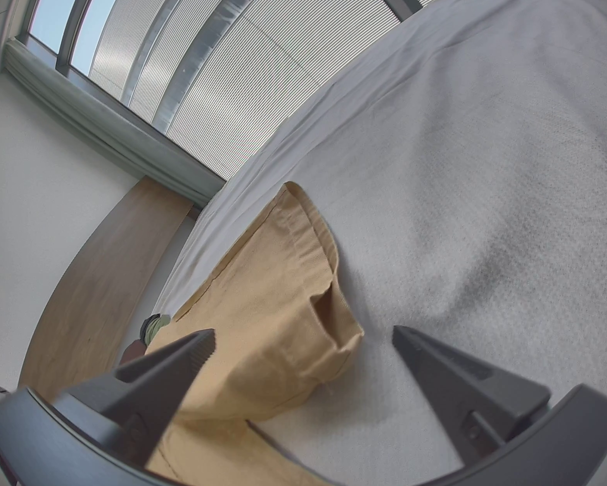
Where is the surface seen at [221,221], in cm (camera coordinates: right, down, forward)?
(-22.8, -5.7, 53.3)

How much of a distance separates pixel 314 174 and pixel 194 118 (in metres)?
1.130

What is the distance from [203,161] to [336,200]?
125.4 cm

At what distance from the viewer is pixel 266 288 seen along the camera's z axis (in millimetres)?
174

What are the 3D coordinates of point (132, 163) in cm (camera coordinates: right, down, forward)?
(-109.0, -48.7, 97.8)

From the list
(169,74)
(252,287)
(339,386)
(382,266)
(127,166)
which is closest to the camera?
(339,386)

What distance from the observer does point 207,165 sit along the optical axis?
1.154 metres

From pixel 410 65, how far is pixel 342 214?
0.279m

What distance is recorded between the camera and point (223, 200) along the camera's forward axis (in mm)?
785

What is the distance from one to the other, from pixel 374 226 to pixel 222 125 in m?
1.174

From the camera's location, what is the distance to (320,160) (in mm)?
259

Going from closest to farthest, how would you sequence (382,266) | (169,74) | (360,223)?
(382,266), (360,223), (169,74)

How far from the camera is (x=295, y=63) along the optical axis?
75.2cm

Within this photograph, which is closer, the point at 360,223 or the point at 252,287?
the point at 360,223

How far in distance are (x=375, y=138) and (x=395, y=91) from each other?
3.91 inches

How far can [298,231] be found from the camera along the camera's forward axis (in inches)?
7.45

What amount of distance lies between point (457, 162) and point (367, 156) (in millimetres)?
93

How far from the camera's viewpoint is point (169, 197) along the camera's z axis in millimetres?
1146

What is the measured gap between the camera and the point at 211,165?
3.780ft

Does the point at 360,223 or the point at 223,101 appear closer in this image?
the point at 360,223

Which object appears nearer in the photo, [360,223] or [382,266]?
[382,266]

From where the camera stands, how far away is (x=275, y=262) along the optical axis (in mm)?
186

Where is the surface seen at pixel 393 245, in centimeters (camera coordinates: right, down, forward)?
(5.3, 0.2, 11.2)
